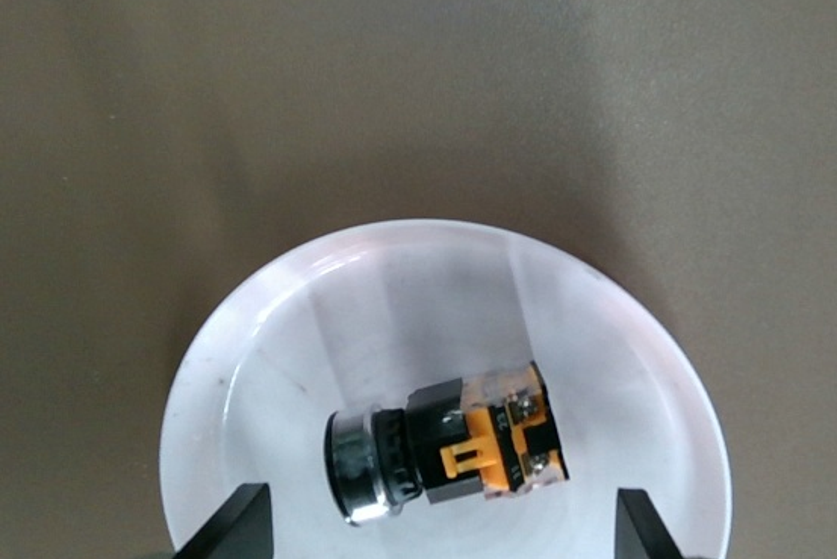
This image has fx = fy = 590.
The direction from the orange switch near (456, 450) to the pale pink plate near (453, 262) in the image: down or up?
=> up
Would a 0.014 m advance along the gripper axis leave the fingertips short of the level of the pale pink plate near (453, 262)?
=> Yes.
